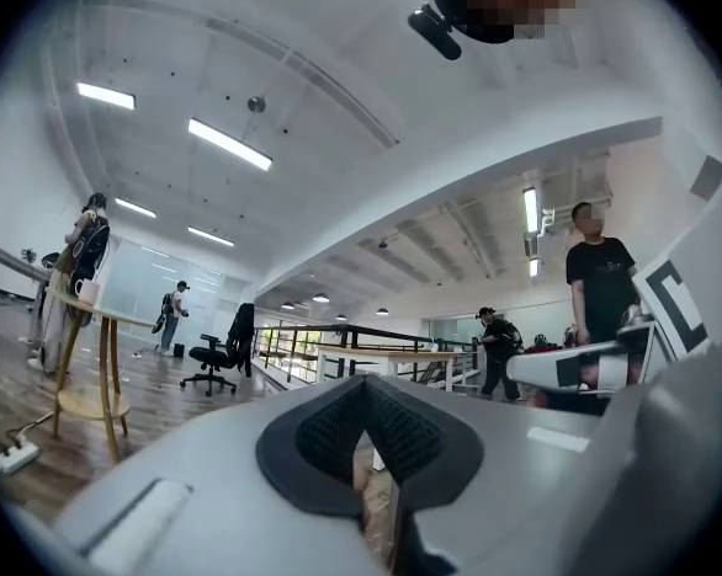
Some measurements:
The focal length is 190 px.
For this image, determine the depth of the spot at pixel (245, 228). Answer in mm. That's 13249 millimeters.
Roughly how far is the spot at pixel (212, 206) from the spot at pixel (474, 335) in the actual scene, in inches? Looks like 962.2 inches.
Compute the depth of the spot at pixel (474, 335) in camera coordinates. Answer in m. 15.505 meters.
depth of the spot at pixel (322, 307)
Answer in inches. About 806.7 inches.
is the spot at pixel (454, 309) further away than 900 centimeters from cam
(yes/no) yes
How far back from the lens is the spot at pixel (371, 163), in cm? Maybe 717.7 centimeters.
